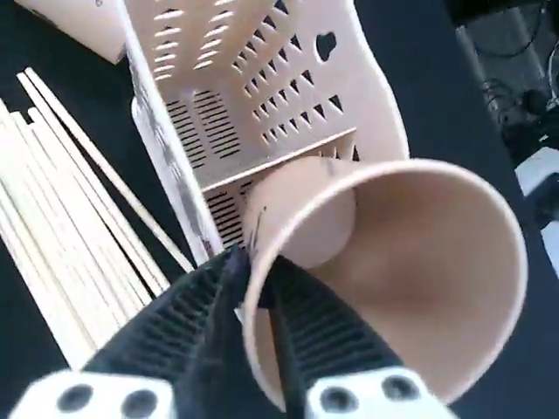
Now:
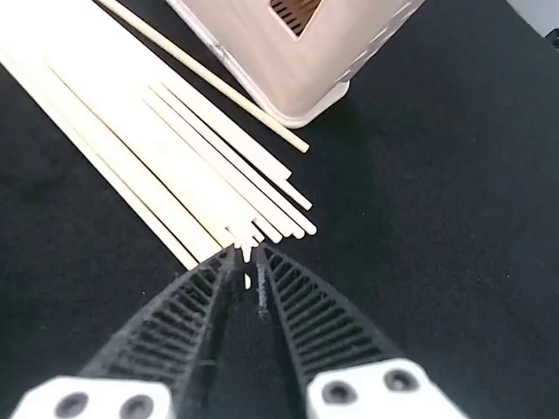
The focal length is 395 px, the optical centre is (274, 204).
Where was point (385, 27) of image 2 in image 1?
hidden
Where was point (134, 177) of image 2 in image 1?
[65, 315]
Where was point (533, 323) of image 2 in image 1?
out of view
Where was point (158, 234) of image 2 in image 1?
[72, 361]
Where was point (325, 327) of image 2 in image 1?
on the gripper
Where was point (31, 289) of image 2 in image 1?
out of view
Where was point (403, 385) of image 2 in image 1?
on the gripper
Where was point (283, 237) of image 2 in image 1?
hidden
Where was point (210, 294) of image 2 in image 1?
on the gripper
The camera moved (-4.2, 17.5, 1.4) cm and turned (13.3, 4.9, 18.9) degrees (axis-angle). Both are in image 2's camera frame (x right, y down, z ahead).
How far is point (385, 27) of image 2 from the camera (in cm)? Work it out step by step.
Same point in image 1: hidden, so can't triangulate
Depth ≈ 17.9 cm
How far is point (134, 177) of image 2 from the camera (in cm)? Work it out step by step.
Same point in image 1: (65, 315)
Lens distortion: small
With the camera's turn undone = (65, 315) rotated by (-13.3, -4.9, -18.9) degrees = (63, 513)
Parallax in y = 513 - 177 = 336 px
Pixels from centre = 513 - 204 = 309 px
Depth = (focal length · move down - pixels from centre · move ahead) / parallax = (395 · 17.5 - 309 · 1.4) / 336 = (6912.5 - 432.6) / 336 = 6479.9 / 336 = 19.3 cm
